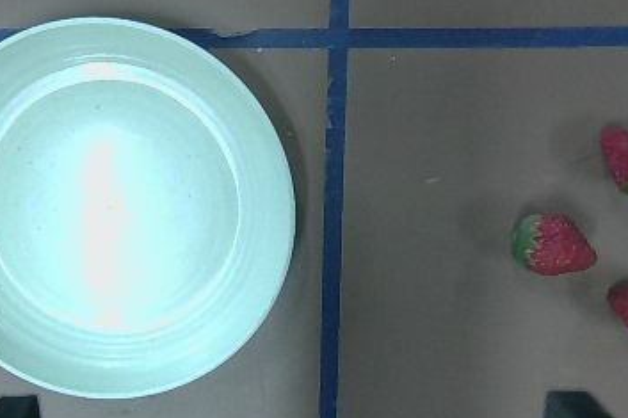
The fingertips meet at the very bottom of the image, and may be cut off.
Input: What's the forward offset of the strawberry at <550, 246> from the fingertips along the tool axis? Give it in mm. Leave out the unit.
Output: 251
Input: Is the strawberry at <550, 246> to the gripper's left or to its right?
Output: right
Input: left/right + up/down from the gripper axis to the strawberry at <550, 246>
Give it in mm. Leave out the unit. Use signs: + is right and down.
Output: 139, 31
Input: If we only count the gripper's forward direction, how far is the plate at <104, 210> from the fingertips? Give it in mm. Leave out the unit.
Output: 278
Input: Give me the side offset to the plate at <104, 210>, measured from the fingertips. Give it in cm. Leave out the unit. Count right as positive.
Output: -8.5
